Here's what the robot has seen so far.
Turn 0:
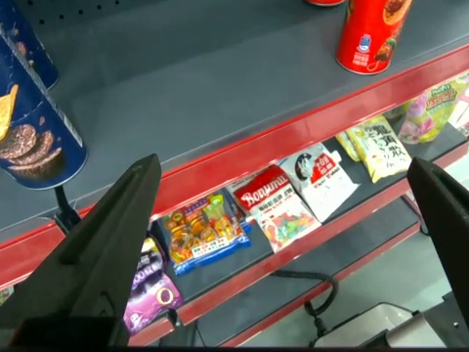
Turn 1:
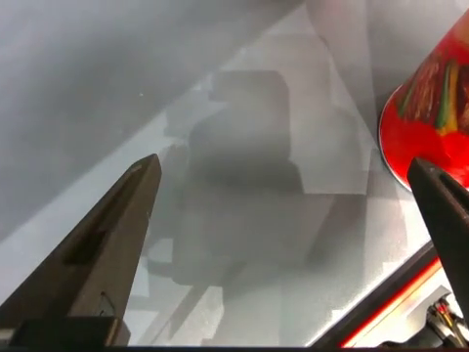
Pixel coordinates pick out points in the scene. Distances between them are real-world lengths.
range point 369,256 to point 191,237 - 90 millimetres
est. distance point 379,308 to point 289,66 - 134 millimetres
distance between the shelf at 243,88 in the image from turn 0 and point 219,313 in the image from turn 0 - 827 millimetres
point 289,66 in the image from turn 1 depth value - 178 millimetres
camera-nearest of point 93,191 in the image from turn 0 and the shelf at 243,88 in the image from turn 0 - point 93,191 in the image from turn 0
